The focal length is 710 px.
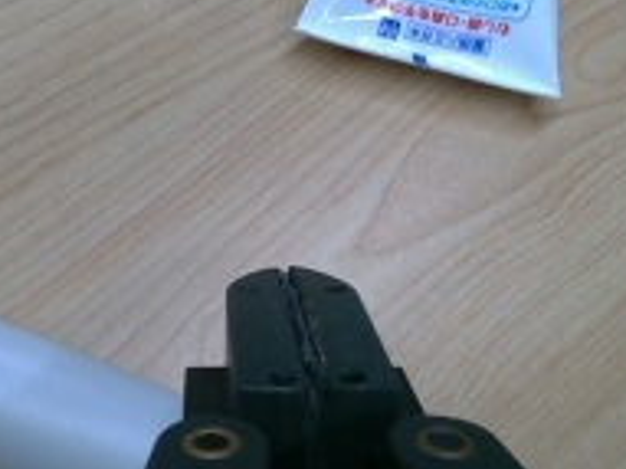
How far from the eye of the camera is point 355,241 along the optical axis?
15.4 cm

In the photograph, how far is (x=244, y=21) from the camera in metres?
0.18

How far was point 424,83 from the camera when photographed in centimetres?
17.7

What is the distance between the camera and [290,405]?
0.08m

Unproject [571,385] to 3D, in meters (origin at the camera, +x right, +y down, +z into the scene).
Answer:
(0.051, 0.030, 0.148)

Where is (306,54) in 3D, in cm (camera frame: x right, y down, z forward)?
(-0.2, -4.3, 17.6)

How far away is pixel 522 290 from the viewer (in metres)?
0.16

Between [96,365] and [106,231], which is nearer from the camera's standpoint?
[96,365]

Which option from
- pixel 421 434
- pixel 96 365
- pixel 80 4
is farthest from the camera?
pixel 80 4

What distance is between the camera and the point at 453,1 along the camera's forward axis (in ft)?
0.58

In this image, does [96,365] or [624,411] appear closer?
[96,365]

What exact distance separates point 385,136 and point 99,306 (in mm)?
75

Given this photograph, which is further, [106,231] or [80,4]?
[80,4]

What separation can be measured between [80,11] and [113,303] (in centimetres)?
7.7

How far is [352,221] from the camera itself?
0.512 feet

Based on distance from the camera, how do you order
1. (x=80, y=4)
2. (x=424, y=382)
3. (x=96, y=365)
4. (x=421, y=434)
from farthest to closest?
(x=80, y=4) → (x=424, y=382) → (x=96, y=365) → (x=421, y=434)

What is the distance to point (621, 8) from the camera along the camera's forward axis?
0.20 metres

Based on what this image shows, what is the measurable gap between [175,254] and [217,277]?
10 mm

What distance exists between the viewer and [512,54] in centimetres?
17.3

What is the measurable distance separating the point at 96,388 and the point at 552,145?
0.401 ft

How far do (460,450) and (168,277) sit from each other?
83 millimetres

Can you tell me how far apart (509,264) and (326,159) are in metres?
0.04

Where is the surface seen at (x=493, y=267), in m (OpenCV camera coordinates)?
(0.037, 0.007, 0.157)
